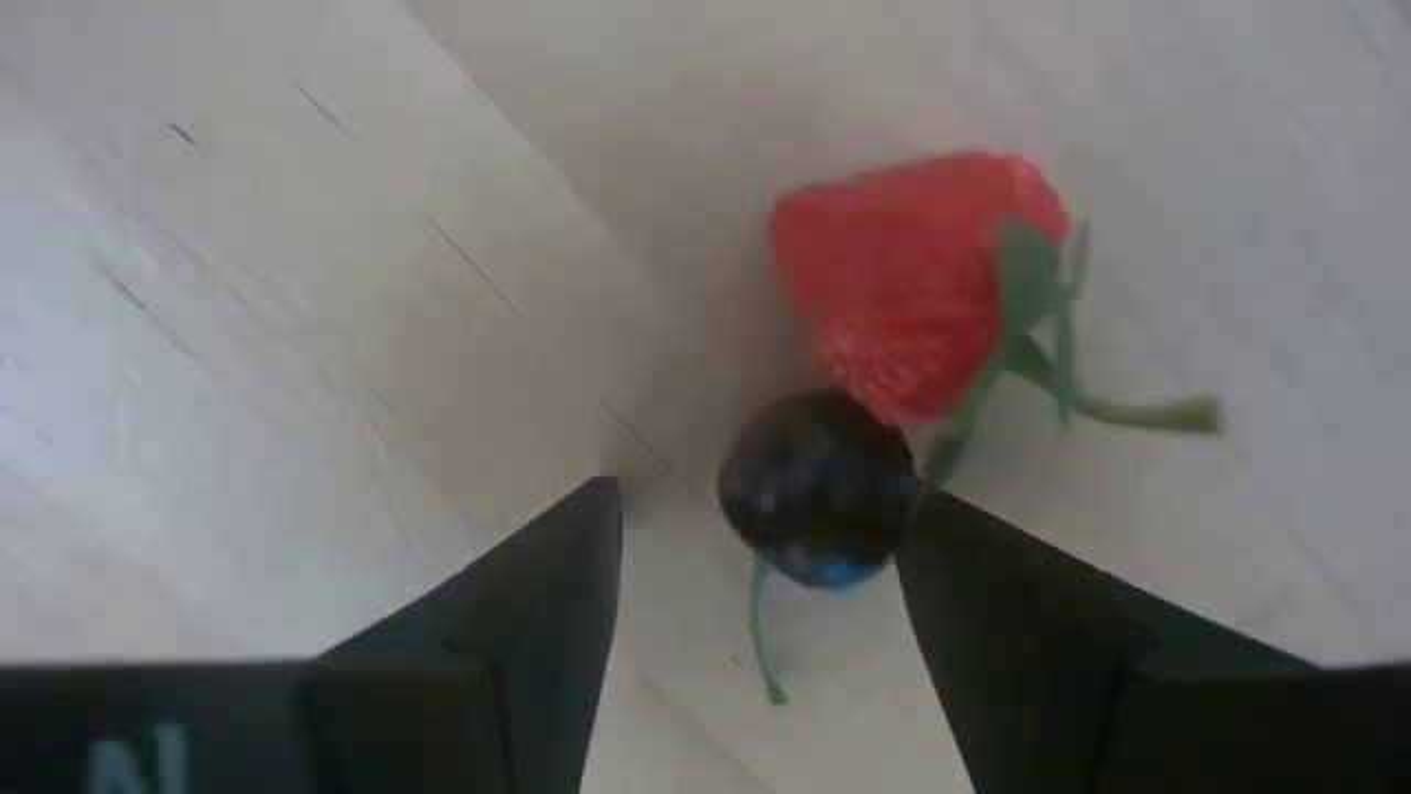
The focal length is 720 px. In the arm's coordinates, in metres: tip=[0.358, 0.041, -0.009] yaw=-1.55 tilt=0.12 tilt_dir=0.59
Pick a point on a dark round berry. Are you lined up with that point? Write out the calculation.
Dark round berry: pixel (819, 490)
Where the gripper would land: (771, 517)
Offset right in the image ≈ 0.004 m
Offset up in the image ≈ 0.012 m
Image right, in the arm's axes = (cos(yaw), sin(yaw)) = (cos(-1.55), sin(-1.55)) = (0.021, -1.000)
Image up, in the arm's axes = (-sin(yaw), cos(yaw)) = (1.000, 0.021)
Move = offset right × image right + offset up × image up = 0.004 × (0.021, -1.000) + 0.012 × (1.000, 0.021) = (0.012, -0.004) m
Goal = tip + move = (0.358, 0.041) + (0.012, -0.004) = (0.370, 0.037) m
Length of the move = √(0.012² + (-0.004)²) = 0.013 m
Lined up (within 0.02 m)? 0.013 < 0.02, so yes
